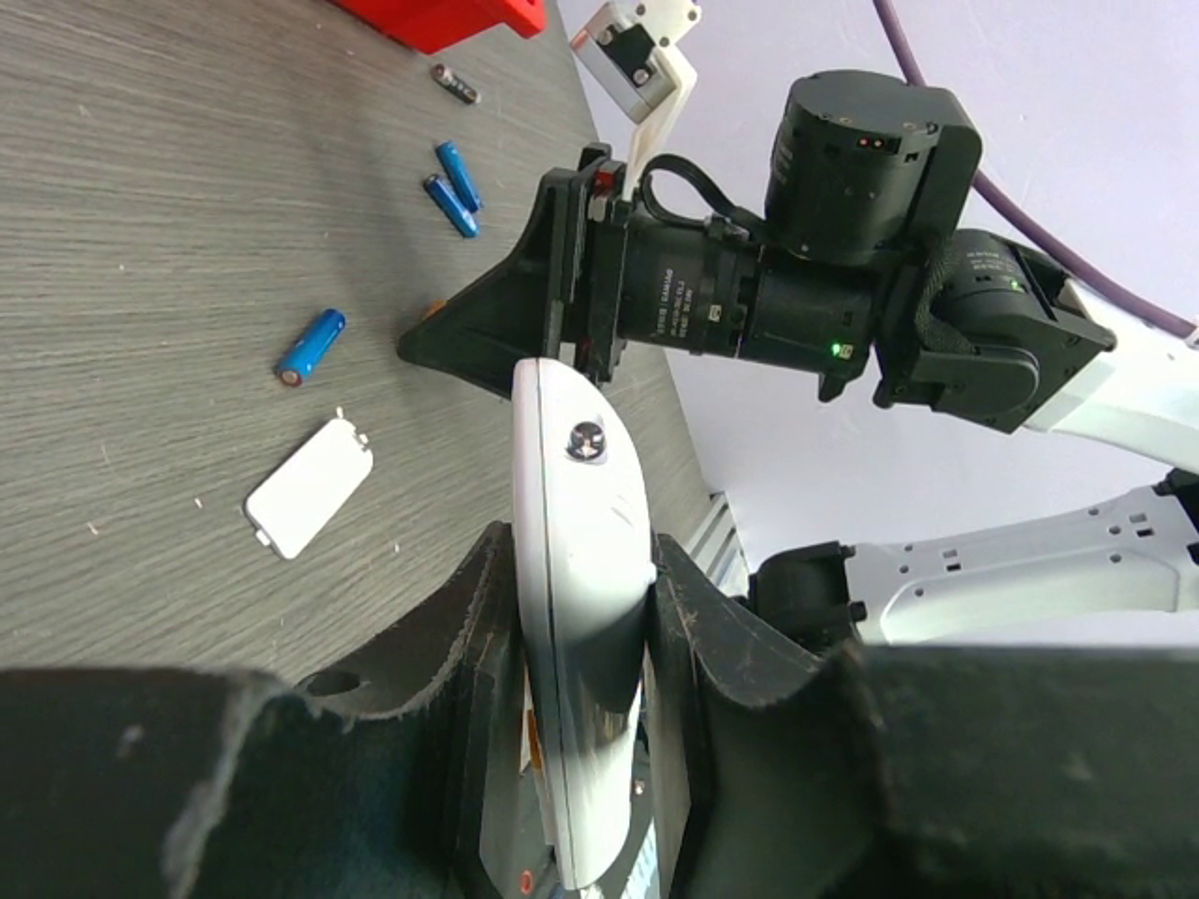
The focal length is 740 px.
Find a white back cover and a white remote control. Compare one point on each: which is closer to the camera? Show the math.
White back cover: at (308, 484), depth ≈ 27.1 cm
White remote control: at (585, 618), depth ≈ 10.2 cm
Comparison: 10.2 < 27.1
Answer: white remote control
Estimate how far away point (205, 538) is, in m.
0.232
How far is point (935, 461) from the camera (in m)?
0.758
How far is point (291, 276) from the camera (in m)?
0.297
